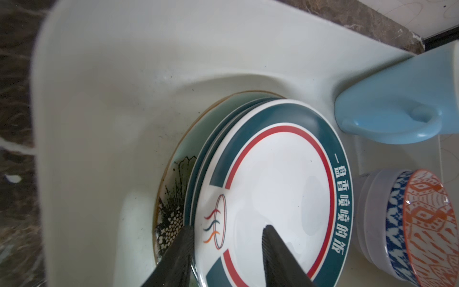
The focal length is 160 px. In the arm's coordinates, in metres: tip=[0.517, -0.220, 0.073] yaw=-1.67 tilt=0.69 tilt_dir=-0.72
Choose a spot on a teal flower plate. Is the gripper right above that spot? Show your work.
Teal flower plate: at (174, 198)
Where the gripper would land: (215, 225)
Gap right in the image: about -0.025 m
Gap up in the image: about 0.016 m
Image right, in the arm's axes = (cos(yaw), sin(yaw)) = (cos(-1.67), sin(-1.67)) = (-0.099, -0.995)
Image up, in the arm's axes = (-sin(yaw), cos(yaw)) = (0.995, -0.099)
Move = gap right * image right + gap up * image up = -0.025 * (-0.099, -0.995) + 0.016 * (0.995, -0.099) = (0.018, 0.023) m
Target = tip + move = (0.517, -0.220) + (0.018, 0.023) = (0.535, -0.197) m
Length of the move = sqrt(0.018^2 + 0.023^2) = 0.029 m
Lined up (within 0.02 m)? 0.029 >= 0.02, so no
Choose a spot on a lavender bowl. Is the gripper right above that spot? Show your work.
Lavender bowl: at (372, 211)
Where the gripper would land: (215, 225)
Gap right in the image: about 0.174 m
Gap up in the image: about -0.012 m, ignoring height (the point only appears above the landing spot because of the viewpoint)
Image right, in the arm's axes = (cos(yaw), sin(yaw)) = (cos(-1.67), sin(-1.67)) = (-0.099, -0.995)
Image up, in the arm's axes = (-sin(yaw), cos(yaw)) = (0.995, -0.099)
Move = gap right * image right + gap up * image up = 0.174 * (-0.099, -0.995) + (-0.012) * (0.995, -0.099) = (-0.029, -0.172) m
Target = tip + move = (0.517, -0.220) + (-0.029, -0.172) = (0.488, -0.392) m
Length of the move = sqrt((-0.029)^2 + (-0.172)^2) = 0.174 m
Lined up (within 0.02 m)? 0.174 >= 0.02, so no
